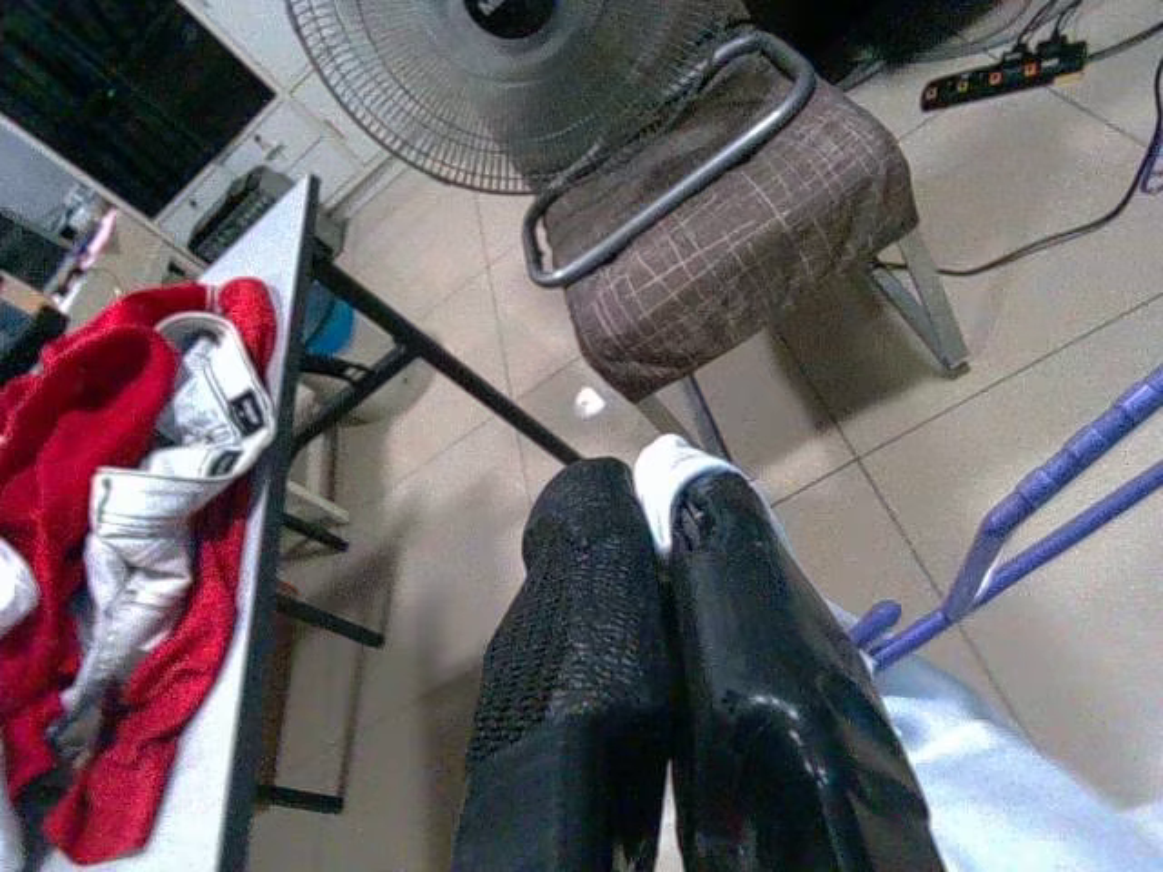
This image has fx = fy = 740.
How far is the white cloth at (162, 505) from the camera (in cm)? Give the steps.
Physical size ≈ 31.2 cm
Edges: (59, 746), (236, 333)
Apparent size = √((236 - 59)² + (746 - 333)²) = 449 px
Distance from the camera = focal length · physical size / apparent size = 740 · 31.2 / 449 = 51.4 cm
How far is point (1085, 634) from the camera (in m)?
0.795
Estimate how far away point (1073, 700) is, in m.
0.773
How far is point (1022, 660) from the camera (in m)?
0.814
